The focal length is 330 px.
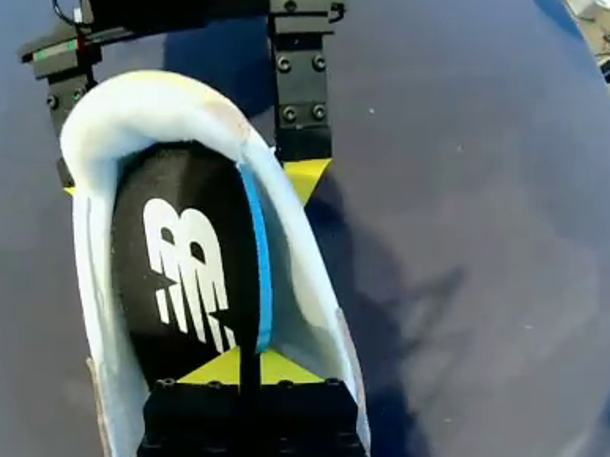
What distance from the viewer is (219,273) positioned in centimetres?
10.5

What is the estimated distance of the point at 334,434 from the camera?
0.07 m

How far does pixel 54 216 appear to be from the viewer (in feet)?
0.58

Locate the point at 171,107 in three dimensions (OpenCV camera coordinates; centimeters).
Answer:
(-3.2, -3.0, 7.3)

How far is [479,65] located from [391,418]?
0.827 ft

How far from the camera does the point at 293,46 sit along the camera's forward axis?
114 mm

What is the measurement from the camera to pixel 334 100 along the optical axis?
0.20 metres

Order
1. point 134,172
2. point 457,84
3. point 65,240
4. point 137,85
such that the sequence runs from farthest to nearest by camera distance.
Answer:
point 457,84 → point 65,240 → point 134,172 → point 137,85

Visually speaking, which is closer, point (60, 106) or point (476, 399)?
point (60, 106)

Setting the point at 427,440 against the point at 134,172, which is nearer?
the point at 134,172

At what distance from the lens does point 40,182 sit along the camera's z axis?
178 mm

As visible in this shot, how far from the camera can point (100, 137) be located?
0.07m

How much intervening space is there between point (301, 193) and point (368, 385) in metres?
0.12

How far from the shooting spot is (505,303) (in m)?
0.19

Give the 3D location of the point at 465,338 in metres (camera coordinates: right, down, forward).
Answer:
(0.106, 0.070, 0.190)

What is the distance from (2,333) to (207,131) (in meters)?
0.24

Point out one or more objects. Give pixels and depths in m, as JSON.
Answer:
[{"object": "black insole", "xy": [178, 276], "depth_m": 0.105}]

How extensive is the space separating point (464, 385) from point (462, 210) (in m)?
0.12
